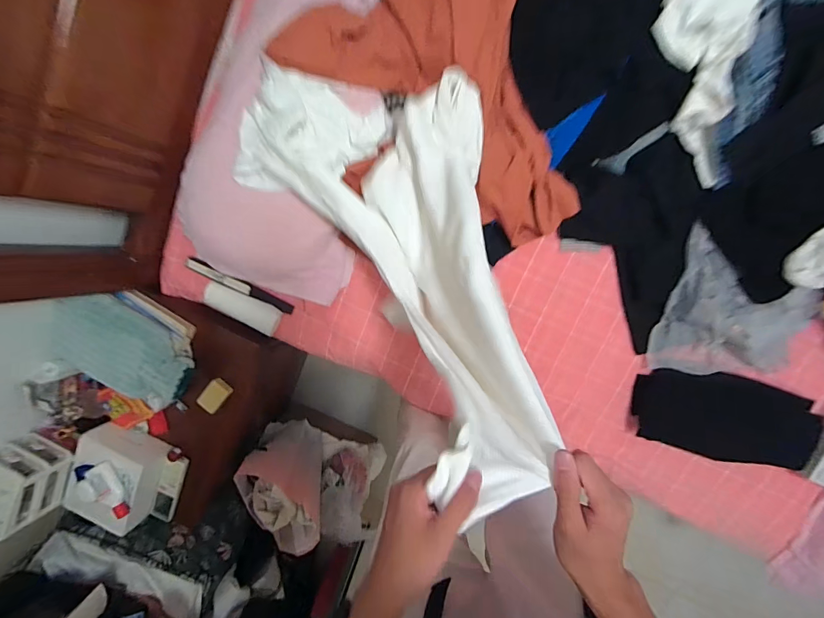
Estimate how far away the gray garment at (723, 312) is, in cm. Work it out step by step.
Endpoints: (706, 227), (651, 369)
Physical size: about 29.7 cm
Apparent size = sqrt((706 - 651)^2 + (369 - 227)^2) = 152 px
Focal length: about 390 px
Distance from the camera = focal length * physical size / apparent size = 390 * 29.7 / 152 = 76.2 cm
